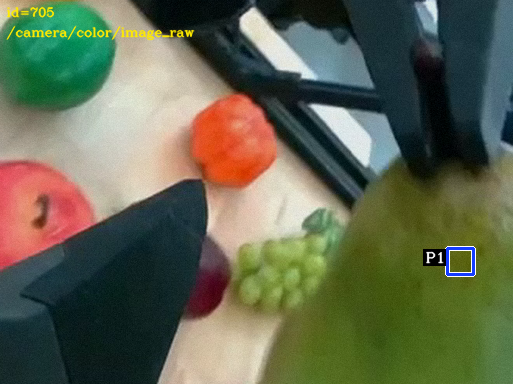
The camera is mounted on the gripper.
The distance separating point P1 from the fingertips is 3.6 cm.
